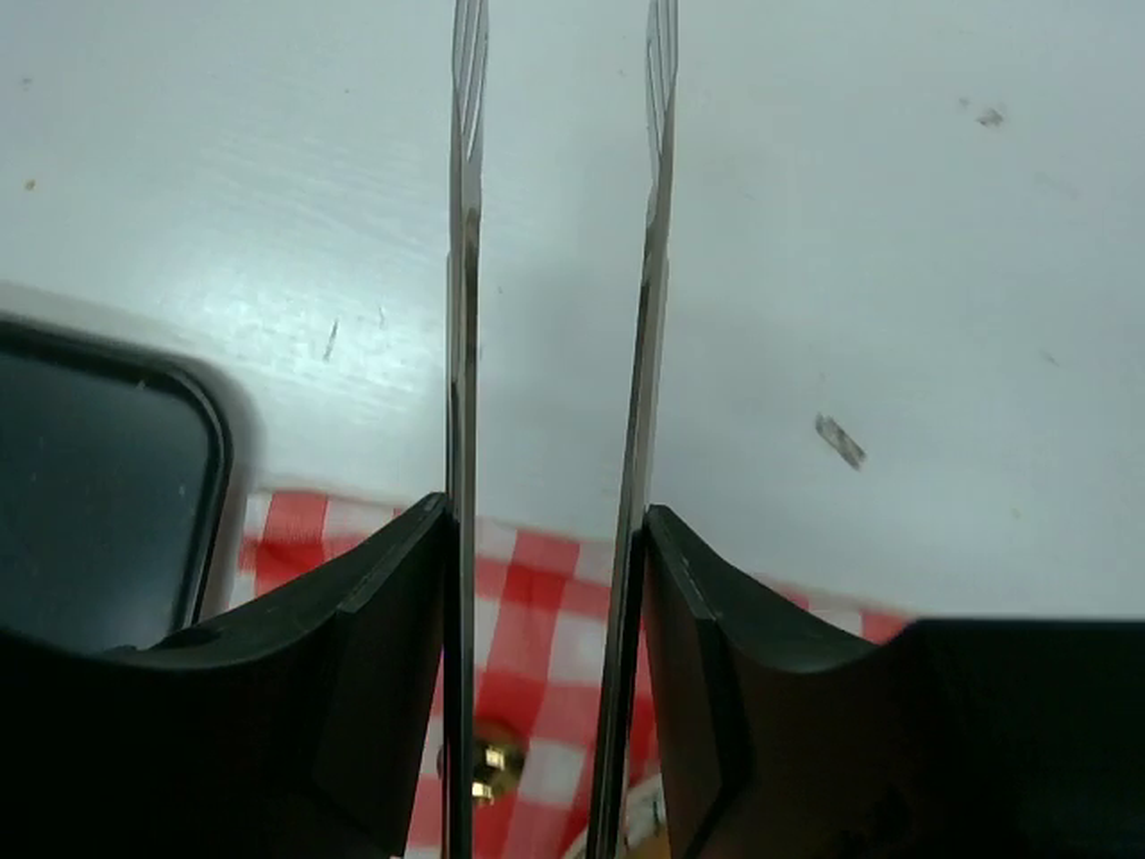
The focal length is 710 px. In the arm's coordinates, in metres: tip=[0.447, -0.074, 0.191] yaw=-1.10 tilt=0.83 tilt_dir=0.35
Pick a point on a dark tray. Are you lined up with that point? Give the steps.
Dark tray: pixel (113, 439)
Spot straight below the gripper: (508, 451)
Gap right in the image ~ -0.168 m
Gap up in the image ~ 0.005 m
Image right, in the arm's axes = (cos(yaw), sin(yaw)) = (cos(-1.10), sin(-1.10)) = (0.454, -0.891)
Image up, in the arm's axes = (-sin(yaw), cos(yaw)) = (0.891, 0.454)
Move = gap right * image right + gap up * image up = -0.168 * (0.454, -0.891) + 0.005 * (0.891, 0.454) = (-0.072, 0.152) m
Target = tip + move = (0.447, -0.074) + (-0.072, 0.152) = (0.375, 0.078) m
Length of the move = sqrt((-0.072)**2 + 0.152**2) = 0.168 m
Lined up (within 0.02 m)? 0.168 >= 0.02, so no
